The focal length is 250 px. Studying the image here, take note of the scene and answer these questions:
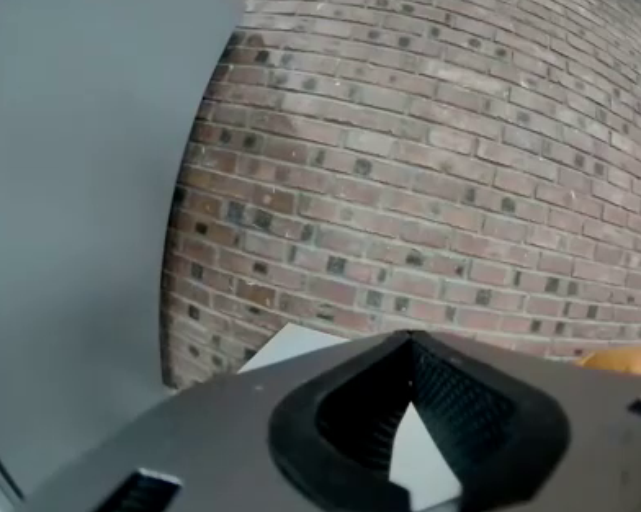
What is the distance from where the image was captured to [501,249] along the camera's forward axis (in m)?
0.469

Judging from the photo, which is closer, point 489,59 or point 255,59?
point 489,59

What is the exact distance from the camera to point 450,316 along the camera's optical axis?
525 mm

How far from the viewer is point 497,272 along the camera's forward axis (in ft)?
1.572

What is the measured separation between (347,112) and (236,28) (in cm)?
45.0

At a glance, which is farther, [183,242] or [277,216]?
[183,242]

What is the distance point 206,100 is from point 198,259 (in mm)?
414

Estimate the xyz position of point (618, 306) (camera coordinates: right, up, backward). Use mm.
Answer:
(838, -208, -389)

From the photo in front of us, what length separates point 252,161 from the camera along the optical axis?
586 millimetres

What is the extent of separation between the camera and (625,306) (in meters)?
0.382

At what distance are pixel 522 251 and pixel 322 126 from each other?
0.566 metres

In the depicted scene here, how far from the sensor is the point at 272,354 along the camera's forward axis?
0.489 metres

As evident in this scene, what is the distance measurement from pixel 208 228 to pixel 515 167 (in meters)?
0.774

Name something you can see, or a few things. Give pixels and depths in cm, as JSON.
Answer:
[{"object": "brick wall", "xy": [497, 121], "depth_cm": 41.9}]

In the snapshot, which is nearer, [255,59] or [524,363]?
[524,363]

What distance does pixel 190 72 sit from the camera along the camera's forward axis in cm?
45.9

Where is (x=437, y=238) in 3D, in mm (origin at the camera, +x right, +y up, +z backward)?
(256, 35, -504)

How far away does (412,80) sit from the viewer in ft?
1.505
